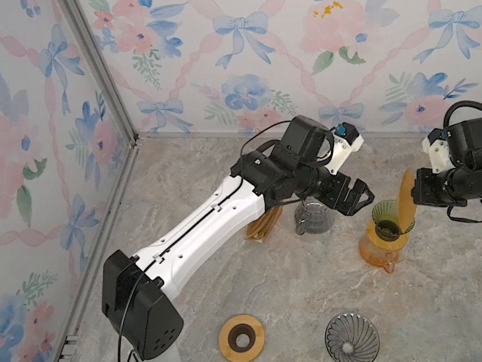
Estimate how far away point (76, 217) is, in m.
0.97
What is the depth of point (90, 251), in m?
1.02
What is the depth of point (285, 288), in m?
0.92
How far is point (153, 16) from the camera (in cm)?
97.2
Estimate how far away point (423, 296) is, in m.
0.91
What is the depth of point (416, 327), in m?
0.86
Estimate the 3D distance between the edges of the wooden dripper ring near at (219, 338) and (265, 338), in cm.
10.2
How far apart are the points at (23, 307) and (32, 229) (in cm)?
15.7
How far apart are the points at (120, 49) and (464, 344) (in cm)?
114.0
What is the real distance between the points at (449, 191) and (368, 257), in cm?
37.0
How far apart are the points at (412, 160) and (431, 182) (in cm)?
50.6
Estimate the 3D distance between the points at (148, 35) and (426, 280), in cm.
96.2
